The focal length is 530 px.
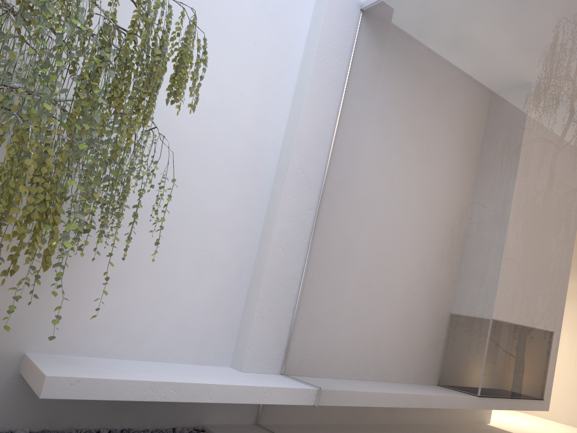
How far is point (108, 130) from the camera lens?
10.8 ft

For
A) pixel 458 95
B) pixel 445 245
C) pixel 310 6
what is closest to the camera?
pixel 445 245

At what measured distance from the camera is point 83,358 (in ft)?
11.2

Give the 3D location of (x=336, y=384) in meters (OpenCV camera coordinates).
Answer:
(0.30, 1.03, 3.25)

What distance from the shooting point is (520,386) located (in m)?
2.11

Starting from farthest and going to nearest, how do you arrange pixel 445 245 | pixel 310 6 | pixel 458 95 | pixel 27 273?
pixel 310 6 → pixel 27 273 → pixel 458 95 → pixel 445 245

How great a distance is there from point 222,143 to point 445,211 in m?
1.71

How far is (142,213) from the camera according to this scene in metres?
3.64

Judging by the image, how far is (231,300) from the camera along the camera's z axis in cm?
388

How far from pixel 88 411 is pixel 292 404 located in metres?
1.16

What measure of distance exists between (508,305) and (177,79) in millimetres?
1782

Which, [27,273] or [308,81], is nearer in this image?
[27,273]

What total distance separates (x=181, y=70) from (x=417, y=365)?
179 centimetres

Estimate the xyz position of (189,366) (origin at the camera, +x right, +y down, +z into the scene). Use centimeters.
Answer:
(-60, 96, 364)

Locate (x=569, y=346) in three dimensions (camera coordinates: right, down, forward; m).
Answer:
(1.13, 0.53, 1.95)

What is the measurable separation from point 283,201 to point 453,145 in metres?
1.38

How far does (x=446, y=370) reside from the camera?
2.50m

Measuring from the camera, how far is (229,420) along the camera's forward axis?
384 centimetres

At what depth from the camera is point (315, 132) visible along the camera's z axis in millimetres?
4024

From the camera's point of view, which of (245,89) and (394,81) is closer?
(394,81)

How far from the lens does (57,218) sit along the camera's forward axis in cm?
216

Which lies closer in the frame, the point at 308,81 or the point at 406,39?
the point at 406,39

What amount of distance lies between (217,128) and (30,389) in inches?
72.9
